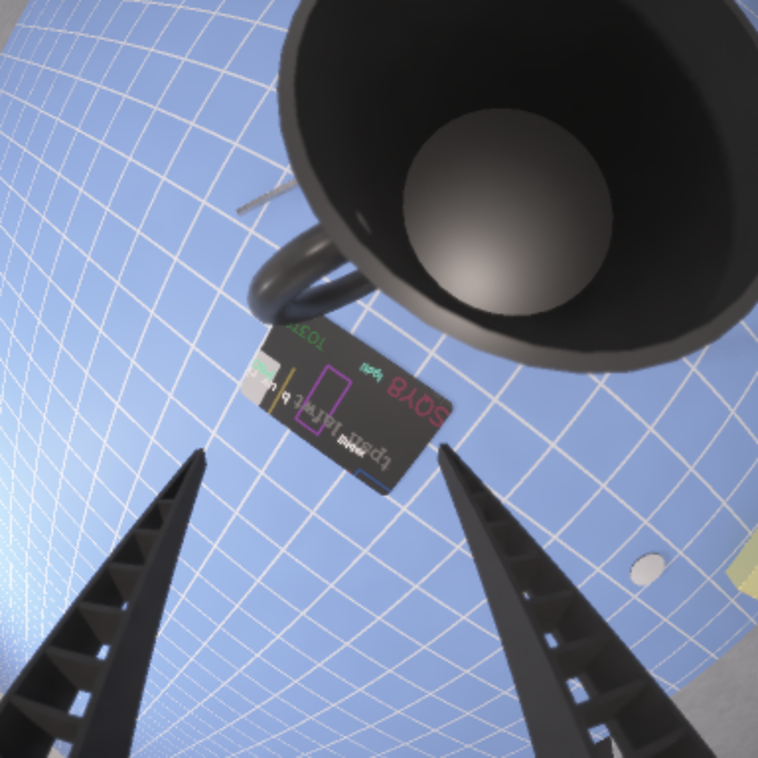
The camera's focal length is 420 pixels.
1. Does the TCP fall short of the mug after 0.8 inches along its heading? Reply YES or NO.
YES
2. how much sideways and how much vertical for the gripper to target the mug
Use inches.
right: 3.3 inches and up: 3.7 inches
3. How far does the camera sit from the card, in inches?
7.2 inches
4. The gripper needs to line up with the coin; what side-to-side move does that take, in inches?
right: 6.1 inches
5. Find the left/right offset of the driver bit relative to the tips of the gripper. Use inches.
left: 0.9 inches
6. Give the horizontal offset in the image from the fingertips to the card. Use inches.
right: 0.4 inches
